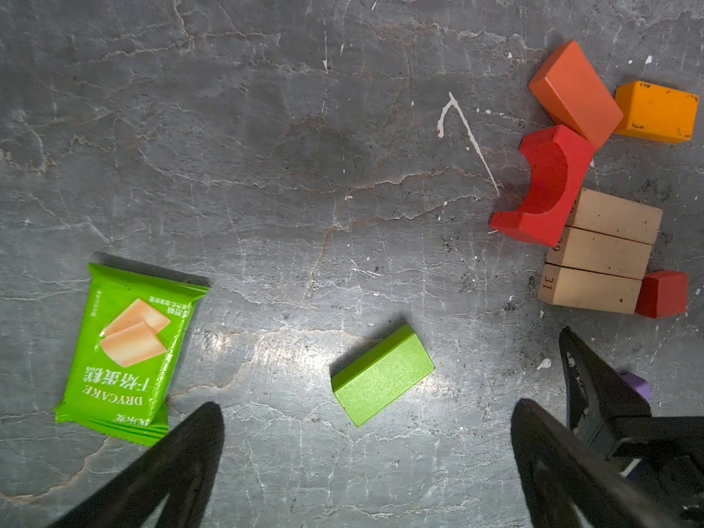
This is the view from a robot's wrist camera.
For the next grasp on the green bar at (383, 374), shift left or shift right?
right

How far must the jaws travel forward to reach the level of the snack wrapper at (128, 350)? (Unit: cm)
around 5.3 cm

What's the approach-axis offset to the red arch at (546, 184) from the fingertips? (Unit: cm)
around 12.3 cm

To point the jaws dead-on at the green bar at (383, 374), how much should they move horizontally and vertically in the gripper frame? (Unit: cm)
right 1.1 cm and down 5.8 cm

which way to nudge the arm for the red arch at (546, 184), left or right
right

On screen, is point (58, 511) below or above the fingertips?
below

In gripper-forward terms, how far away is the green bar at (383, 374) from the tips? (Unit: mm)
around 70 mm

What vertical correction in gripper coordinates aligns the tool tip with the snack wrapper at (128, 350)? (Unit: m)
down 0.021 m

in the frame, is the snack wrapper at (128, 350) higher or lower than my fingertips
higher

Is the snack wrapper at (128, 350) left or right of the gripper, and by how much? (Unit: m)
left 0.119 m

